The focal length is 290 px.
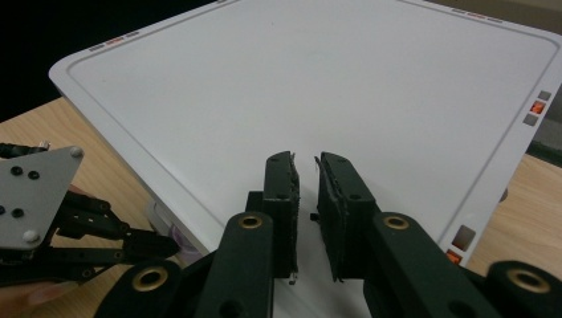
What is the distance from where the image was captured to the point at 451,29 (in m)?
0.21

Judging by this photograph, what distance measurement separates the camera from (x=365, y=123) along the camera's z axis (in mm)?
134

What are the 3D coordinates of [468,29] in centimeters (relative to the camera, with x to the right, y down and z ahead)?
(13.7, -9.4, 20.8)

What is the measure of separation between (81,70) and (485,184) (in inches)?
8.81

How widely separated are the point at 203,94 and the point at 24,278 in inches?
6.16

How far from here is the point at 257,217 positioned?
6.8 cm

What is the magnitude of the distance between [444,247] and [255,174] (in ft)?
0.22

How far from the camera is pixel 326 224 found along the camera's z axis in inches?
3.21

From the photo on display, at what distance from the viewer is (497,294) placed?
53 millimetres

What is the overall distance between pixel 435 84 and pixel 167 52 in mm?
169

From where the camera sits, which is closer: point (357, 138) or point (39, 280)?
point (357, 138)

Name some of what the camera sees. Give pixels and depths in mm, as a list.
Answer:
- white top panel (345, 80): 166 mm

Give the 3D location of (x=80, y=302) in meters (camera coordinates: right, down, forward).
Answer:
(-0.173, 0.125, 0.247)

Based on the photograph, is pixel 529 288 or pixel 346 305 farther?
pixel 346 305

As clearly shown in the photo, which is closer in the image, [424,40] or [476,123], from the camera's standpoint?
[476,123]

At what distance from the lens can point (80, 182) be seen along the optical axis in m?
0.34

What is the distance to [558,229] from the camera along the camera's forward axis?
28.6 centimetres

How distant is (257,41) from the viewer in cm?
20.1
